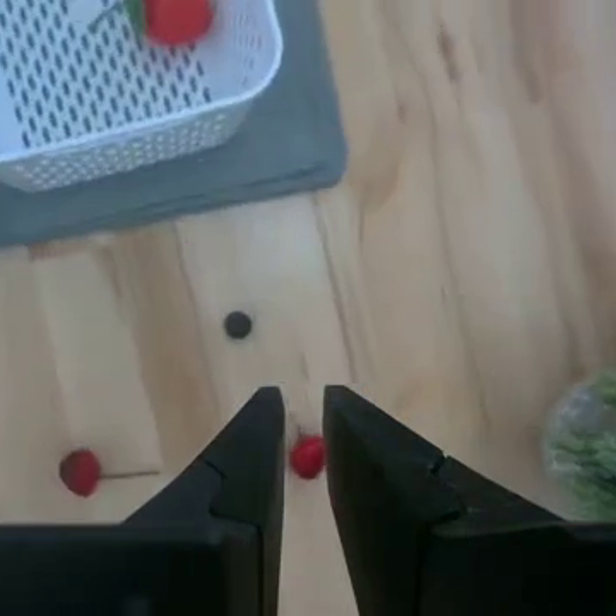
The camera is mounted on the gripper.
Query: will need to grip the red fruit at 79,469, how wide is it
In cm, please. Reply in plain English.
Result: Width-wise, the red fruit at 79,469 comes in at 2.2 centimetres.
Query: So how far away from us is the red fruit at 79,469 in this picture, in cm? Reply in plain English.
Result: The red fruit at 79,469 appears at a camera distance of 27.8 centimetres.
